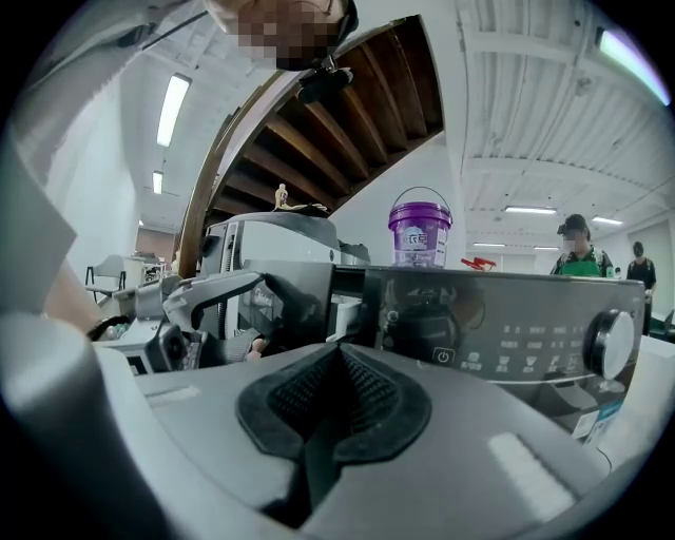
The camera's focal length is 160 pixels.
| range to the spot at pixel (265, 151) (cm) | 104 |
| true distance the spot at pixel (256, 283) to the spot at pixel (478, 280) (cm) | 21 |
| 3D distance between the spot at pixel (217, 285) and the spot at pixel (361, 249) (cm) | 122 |
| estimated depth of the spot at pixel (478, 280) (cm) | 11 |
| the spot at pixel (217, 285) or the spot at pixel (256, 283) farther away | spot at pixel (256, 283) |
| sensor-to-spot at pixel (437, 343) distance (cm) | 12 |
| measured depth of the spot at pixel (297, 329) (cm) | 13 |
